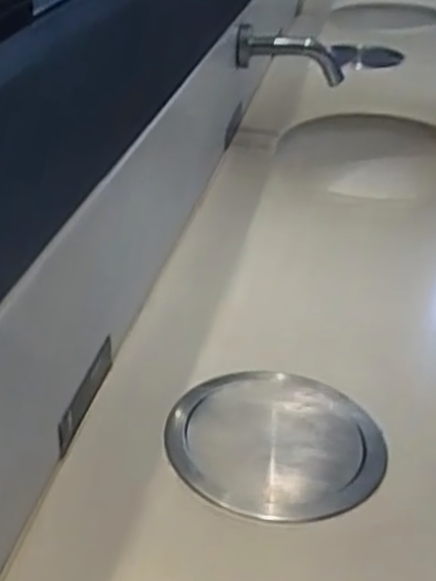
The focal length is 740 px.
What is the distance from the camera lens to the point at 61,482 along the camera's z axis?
0.61m

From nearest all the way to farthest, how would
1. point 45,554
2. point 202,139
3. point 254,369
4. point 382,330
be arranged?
point 45,554
point 254,369
point 382,330
point 202,139

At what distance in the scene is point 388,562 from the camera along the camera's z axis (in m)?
0.58

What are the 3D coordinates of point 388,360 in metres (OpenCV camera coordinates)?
(0.185, 0.081, 0.845)

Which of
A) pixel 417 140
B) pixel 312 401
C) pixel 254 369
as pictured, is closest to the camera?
pixel 312 401

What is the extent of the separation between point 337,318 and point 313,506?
30.5 centimetres

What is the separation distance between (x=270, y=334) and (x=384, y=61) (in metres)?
1.03

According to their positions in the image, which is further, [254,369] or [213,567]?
[254,369]

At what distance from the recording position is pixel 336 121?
56.29 inches

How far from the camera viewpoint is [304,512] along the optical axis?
610 mm

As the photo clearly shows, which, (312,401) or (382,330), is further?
(382,330)

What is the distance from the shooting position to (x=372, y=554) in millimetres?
586

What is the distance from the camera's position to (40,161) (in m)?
1.46

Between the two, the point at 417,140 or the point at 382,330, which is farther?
the point at 417,140

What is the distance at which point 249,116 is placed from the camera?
4.316 ft

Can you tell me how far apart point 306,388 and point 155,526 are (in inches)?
8.63

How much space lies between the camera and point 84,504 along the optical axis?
23.61 inches

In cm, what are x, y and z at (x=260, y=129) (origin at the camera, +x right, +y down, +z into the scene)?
(6.6, -26.7, 132.4)

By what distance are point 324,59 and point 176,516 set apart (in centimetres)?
83.7

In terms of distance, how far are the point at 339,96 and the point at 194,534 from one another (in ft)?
3.40

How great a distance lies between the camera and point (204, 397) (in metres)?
0.71

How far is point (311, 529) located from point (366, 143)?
97.7cm

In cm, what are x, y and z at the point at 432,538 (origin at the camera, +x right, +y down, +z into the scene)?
(17.2, 20.2, 60.0)
